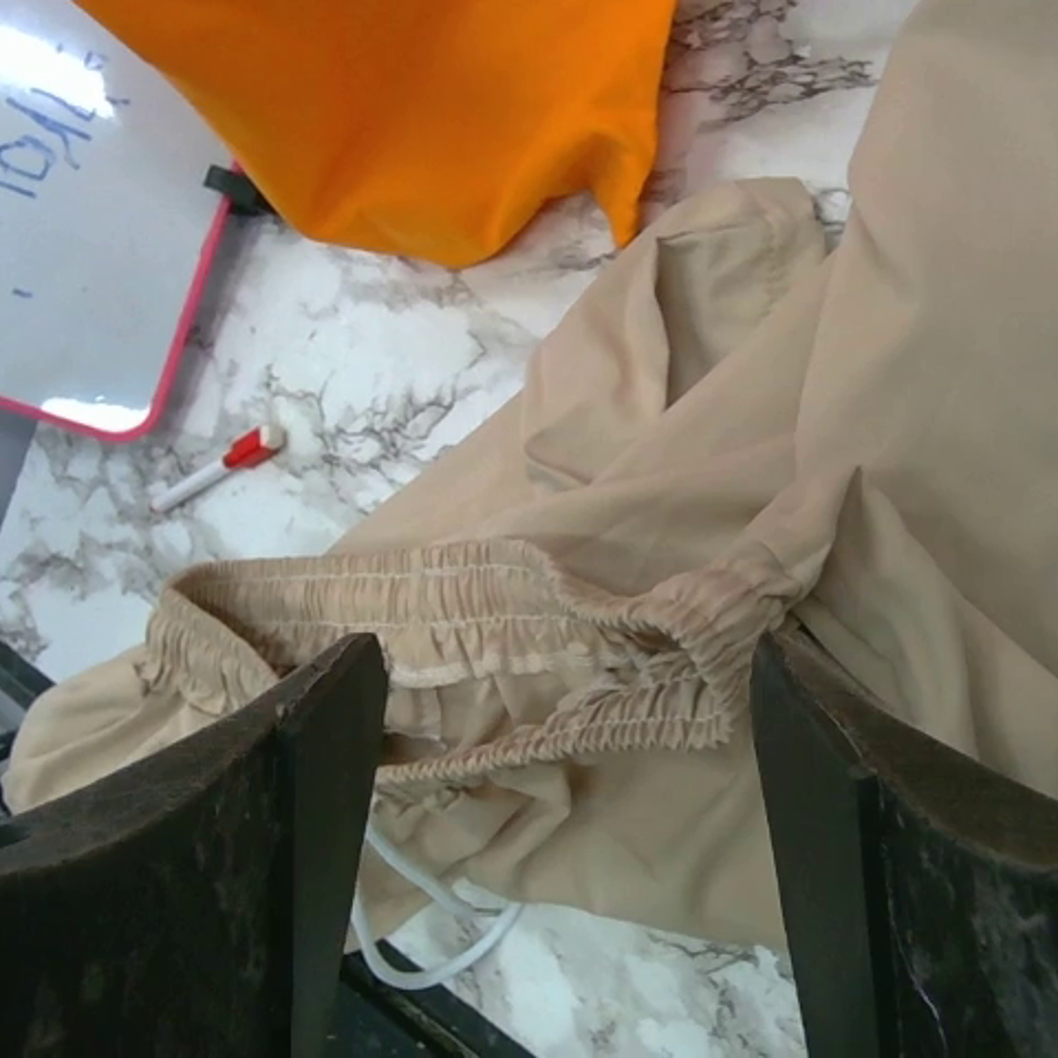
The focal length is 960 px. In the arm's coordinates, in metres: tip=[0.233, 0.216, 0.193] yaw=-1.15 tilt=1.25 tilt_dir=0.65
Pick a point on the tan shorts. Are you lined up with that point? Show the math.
Tan shorts: at (988, 441)
Where the gripper would land if it went straight down: (917, 743)
Error right in the image ≈ 0.039 m
Error up in the image ≈ 0.076 m
Image right, in the arm's axes = (cos(yaw), sin(yaw)) = (cos(-1.15), sin(-1.15)) = (0.408, -0.913)
Image up, in the arm's axes = (-sin(yaw), cos(yaw)) = (0.913, 0.408)
Move = error right * image right + error up * image up = 0.039 * (0.408, -0.913) + 0.076 * (0.913, 0.408) = (0.085, -0.005) m
Goal = tip + move = (0.233, 0.216) + (0.085, -0.005) = (0.318, 0.211) m
Length of the move = sqrt(0.085^2 + (-0.005)^2) = 0.085 m
Lined up (within 0.02 m)? 0.085 >= 0.02, so no
